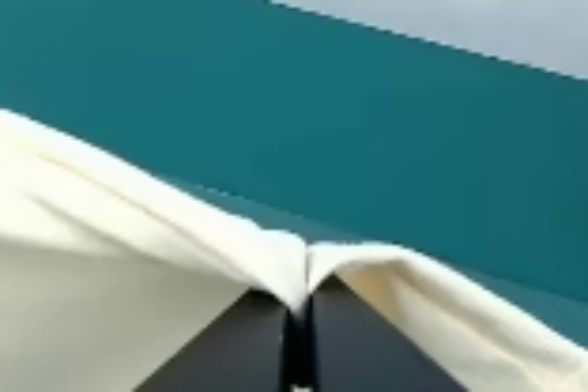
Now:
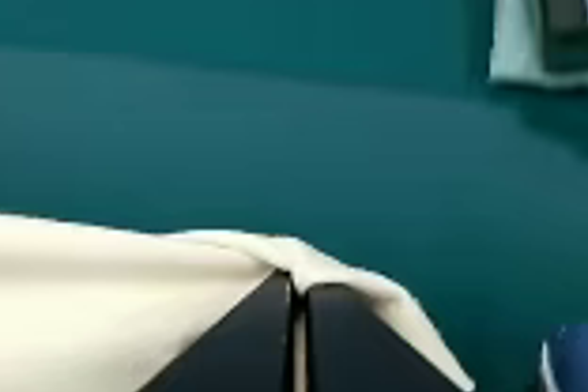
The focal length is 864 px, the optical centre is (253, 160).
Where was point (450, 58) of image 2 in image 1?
[580, 252]
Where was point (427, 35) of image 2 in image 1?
[560, 225]
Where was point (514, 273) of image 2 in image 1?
out of view
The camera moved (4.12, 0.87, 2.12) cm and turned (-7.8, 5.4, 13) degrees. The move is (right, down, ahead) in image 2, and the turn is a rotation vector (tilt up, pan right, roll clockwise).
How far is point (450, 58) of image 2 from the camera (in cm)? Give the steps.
In image 1: (580, 252)
Lens distortion: small
Without the rotation = (580, 252) rotated by (7.8, -5.4, -13) degrees = (489, 69)
Parallax in x = 489 - 450 = 39 px
Pixels from centre = 489 - 253 = 236 px
Depth = (focal length * move right - pixels from centre * move ahead) / parallax = (864 * 4.12 - 236 * 2.12) / 39 = (3559.68 - 500.32) / 39 = 3059.36 / 39 = 78.4 cm
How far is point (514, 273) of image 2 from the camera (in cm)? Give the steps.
In image 1: out of view, so can't triangulate
Depth ~ 64.1 cm
